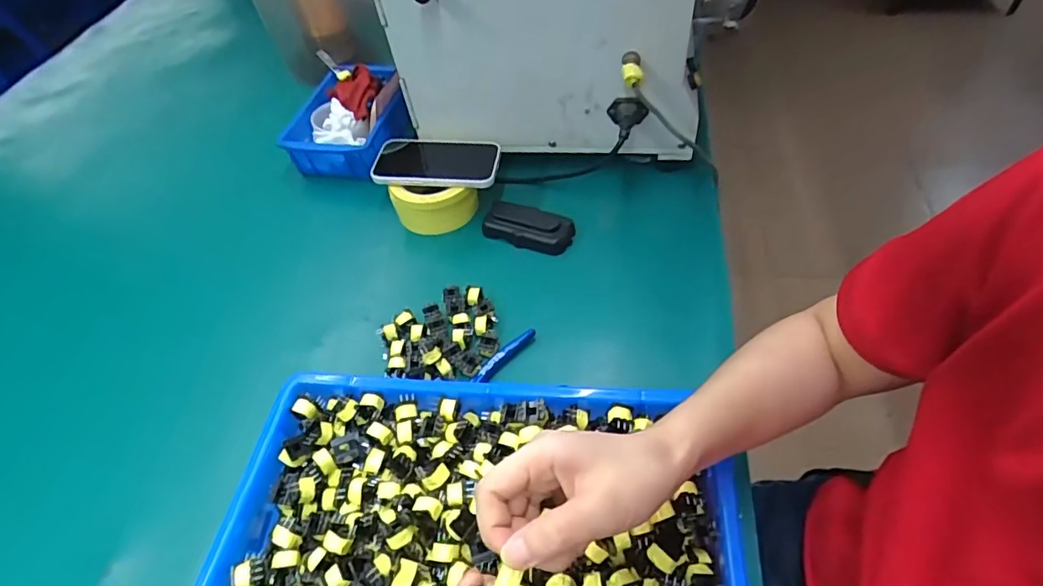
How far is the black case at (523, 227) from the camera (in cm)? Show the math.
Opposite edges: (484, 218), (573, 240)
Real size: about 11.0 cm
Size in pixels = sqrt((573 - 484)^2 + (240 - 218)^2) = 92 px
Focal length: about 520 px
Depth = focal length * real size / size in pixels = 520 * 11.0 / 92 = 62.2 cm
